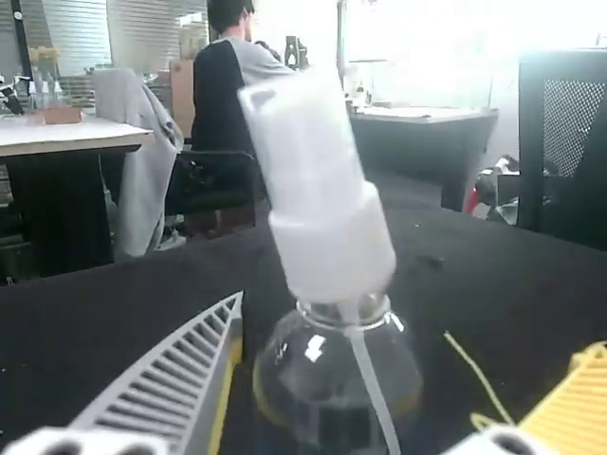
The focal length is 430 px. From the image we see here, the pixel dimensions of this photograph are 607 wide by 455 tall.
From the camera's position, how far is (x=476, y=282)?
33.5 centimetres

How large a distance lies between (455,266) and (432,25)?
2.424 m

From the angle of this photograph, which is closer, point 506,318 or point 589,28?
point 506,318

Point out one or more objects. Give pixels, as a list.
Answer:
- bottle (333,379)

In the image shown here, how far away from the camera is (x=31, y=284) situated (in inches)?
13.24

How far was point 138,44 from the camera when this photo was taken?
2540 mm

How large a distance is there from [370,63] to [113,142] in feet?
6.884

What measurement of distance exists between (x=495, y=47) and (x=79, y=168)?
2.022m

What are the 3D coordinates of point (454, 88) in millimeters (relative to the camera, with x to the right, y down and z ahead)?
(880, -725, 2354)

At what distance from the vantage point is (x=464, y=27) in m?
2.272

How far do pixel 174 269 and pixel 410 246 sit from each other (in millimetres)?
212

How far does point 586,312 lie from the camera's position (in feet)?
0.960

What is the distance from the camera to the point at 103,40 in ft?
7.952

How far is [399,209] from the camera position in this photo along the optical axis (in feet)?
1.667

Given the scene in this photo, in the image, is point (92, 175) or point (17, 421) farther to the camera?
point (92, 175)

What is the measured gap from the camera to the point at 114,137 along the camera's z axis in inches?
43.08

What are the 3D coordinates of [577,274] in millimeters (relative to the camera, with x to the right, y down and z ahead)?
(227, 42, 346)

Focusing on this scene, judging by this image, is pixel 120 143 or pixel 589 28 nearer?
pixel 120 143
